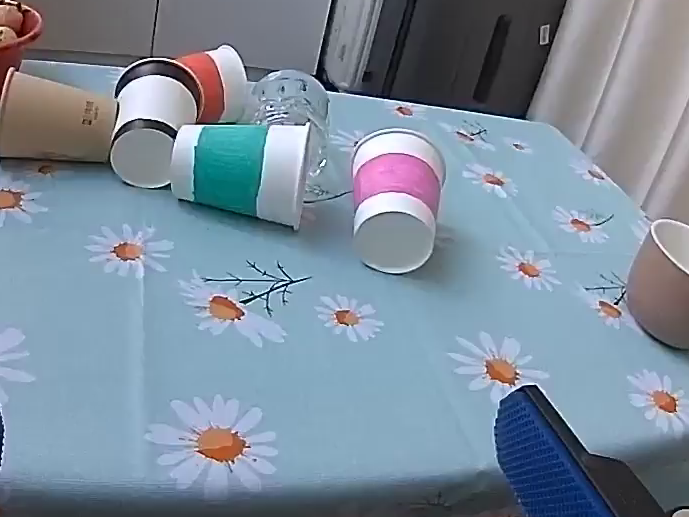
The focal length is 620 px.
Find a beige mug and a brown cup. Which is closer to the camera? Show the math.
Beige mug: at (687, 285), depth: about 36.7 cm
Brown cup: at (50, 128), depth: about 43.9 cm
Depths: 36.7 < 43.9
Closer to the camera: beige mug
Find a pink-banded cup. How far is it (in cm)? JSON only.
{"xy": [395, 202], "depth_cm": 40.1}
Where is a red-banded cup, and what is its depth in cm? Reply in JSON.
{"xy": [214, 81], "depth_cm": 52.8}
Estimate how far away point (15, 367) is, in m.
0.297
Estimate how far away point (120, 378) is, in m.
0.307
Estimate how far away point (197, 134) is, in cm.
43.3
